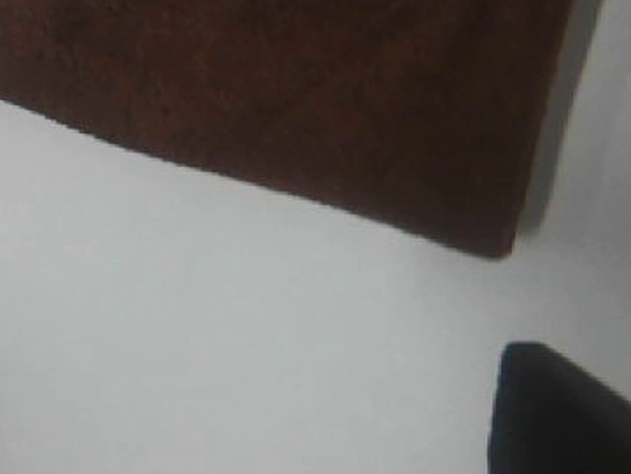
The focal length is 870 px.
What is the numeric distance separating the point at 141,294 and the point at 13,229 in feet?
0.161

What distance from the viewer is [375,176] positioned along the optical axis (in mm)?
179

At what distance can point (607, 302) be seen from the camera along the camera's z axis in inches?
6.76

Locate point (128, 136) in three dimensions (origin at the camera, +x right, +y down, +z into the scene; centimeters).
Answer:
(-4.5, -2.4, 20.7)

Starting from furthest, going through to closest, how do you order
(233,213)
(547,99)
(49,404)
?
(49,404), (233,213), (547,99)

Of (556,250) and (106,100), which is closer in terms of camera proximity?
(556,250)

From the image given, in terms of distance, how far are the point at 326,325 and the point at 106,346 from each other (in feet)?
0.220

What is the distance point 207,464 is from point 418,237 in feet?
0.266

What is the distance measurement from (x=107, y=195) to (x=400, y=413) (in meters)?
0.091

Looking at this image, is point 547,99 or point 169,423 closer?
point 547,99

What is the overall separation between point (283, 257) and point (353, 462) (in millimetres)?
48

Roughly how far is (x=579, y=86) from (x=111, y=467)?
0.503 ft

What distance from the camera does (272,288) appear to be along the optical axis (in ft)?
0.666

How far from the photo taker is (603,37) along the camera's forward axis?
16.5 cm

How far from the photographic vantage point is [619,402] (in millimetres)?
104

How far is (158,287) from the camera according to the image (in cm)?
21.8

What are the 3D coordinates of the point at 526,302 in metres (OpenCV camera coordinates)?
(0.041, 0.013, 0.178)

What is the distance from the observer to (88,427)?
0.783ft

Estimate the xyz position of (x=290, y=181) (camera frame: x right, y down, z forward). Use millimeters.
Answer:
(-5, -12, 190)

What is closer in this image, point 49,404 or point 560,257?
point 560,257

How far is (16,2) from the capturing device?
0.714 feet

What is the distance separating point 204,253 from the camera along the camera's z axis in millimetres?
210

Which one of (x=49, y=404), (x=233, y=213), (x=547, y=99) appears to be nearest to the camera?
(x=547, y=99)
